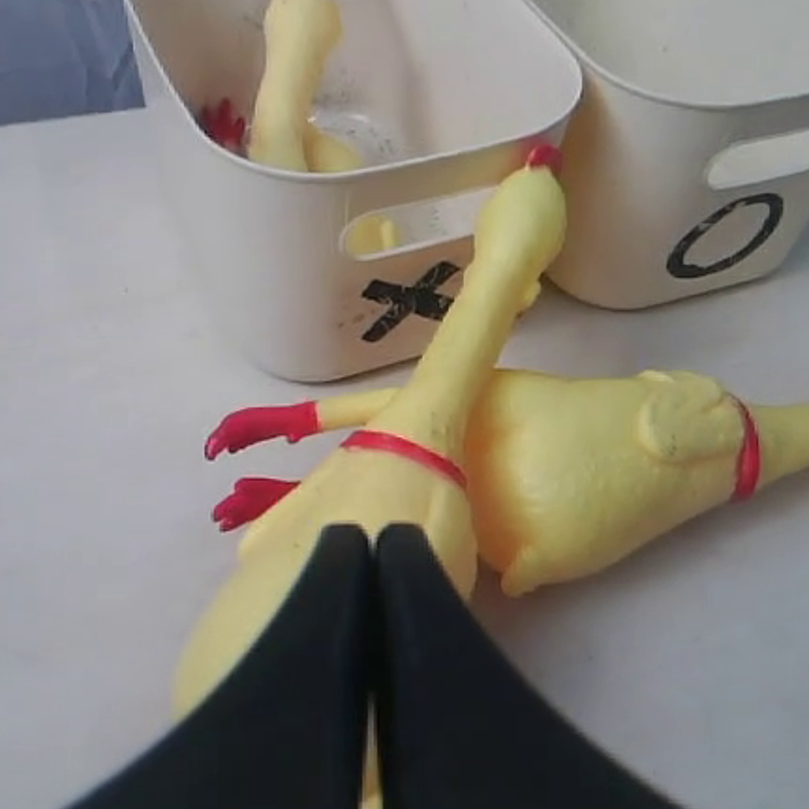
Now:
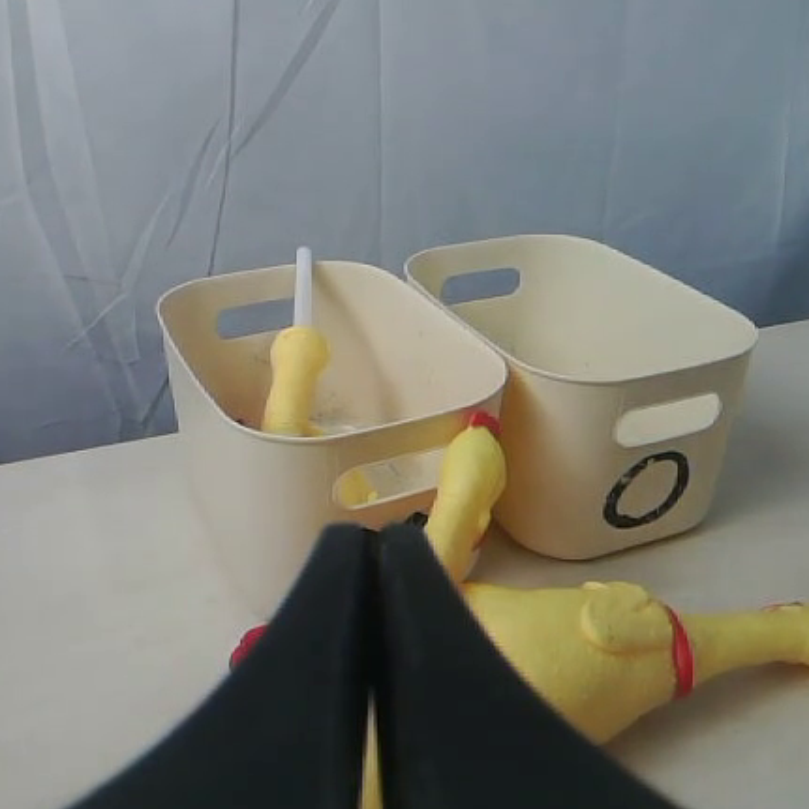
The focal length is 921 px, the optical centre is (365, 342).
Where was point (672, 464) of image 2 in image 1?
[764, 207]
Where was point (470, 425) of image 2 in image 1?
[527, 163]
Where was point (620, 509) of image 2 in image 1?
[688, 258]
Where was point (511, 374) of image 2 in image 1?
[587, 86]
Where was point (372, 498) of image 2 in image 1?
[391, 246]
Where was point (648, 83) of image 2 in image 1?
out of view
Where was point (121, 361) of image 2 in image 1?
[81, 0]
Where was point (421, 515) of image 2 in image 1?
[450, 266]
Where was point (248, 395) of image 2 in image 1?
[236, 70]
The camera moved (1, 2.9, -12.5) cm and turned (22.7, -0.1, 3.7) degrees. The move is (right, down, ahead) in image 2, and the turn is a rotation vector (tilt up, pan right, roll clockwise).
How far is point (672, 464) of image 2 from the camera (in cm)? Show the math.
Match in image 1: (764, 207)
Lens distortion: small
Corrected for the turn = (764, 207) rotated by (-22.7, 0.1, -3.7) degrees = (775, 551)
Parallax in x = 775 − 672 = 103 px
Pixels from centre = 775 − 365 = 410 px
Depth = (focal length × move right − pixels from centre × move ahead) / parallax = (921 × 1 − 410 × (-12.5)) / 103 = (921 − (-5125)) / 103 = 6046 / 103 = 58.7 cm
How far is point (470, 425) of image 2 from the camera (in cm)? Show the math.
Match in image 1: (527, 163)
Lens distortion: small
Corrected for the turn = (527, 163) rotated by (-22.7, 0.1, -3.7) degrees = (529, 522)
Parallax in y = 522 − 425 = 97 px
Pixels from centre = 522 − 342 = 180 px
Depth = (focal length × move down − pixels from centre × move ahead) / parallax = (921 × 2.9 − 180 × (-12.5)) / 97 = (2670.9 − (-2250)) / 97 = 4920.9 / 97 = 50.7 cm
